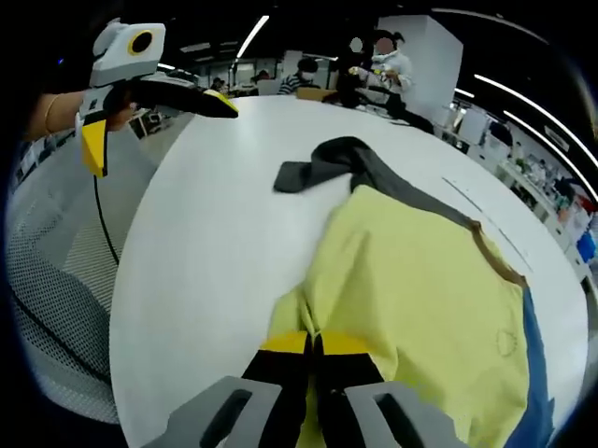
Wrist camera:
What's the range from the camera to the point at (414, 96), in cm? Estimated at 176.4 cm.
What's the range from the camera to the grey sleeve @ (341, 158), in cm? Estimated at 28.9 cm.
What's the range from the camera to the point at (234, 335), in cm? Estimated at 11.4 cm.
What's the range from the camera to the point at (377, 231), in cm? Estimated at 17.4 cm.
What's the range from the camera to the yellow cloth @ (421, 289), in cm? Estimated at 14.7 cm.
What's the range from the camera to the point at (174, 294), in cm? Estimated at 12.6 cm.
